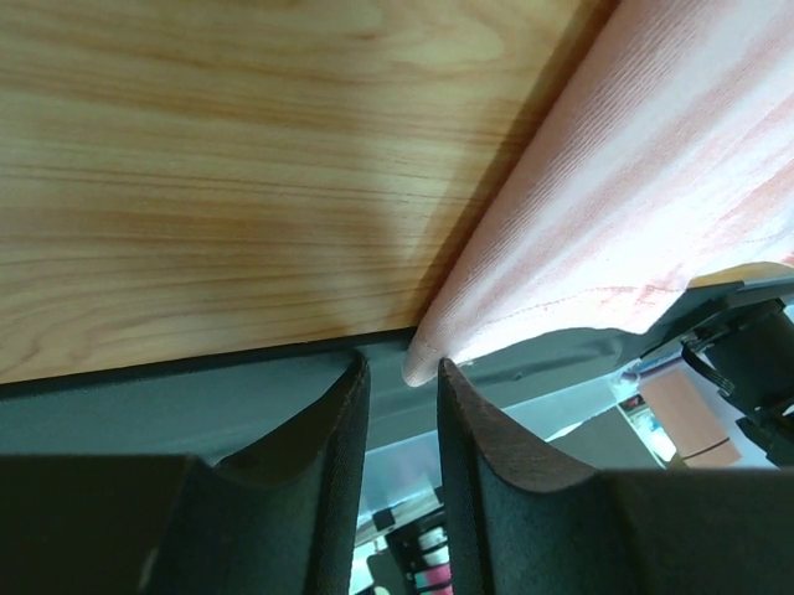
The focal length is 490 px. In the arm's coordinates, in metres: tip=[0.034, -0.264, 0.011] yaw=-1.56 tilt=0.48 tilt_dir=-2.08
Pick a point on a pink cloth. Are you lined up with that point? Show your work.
Pink cloth: at (651, 182)
Spot straight below the gripper: (401, 367)
Error right in the image ≈ 0.063 m
Error up in the image ≈ 0.056 m
Image right, in the arm's axes = (cos(yaw), sin(yaw)) = (cos(-1.56), sin(-1.56)) = (0.011, -1.000)
Image up, in the arm's axes = (-sin(yaw), cos(yaw)) = (1.000, 0.011)
Move = error right × image right + error up × image up = 0.063 × (0.011, -1.000) + 0.056 × (1.000, 0.011) = (0.057, -0.062) m
Target = tip + move = (0.034, -0.264) + (0.057, -0.062) = (0.091, -0.326) m
Distance to move = √(0.057² + (-0.062)²) = 0.084 m
Lined up (within 0.02 m)? 0.084 ≥ 0.02, so no
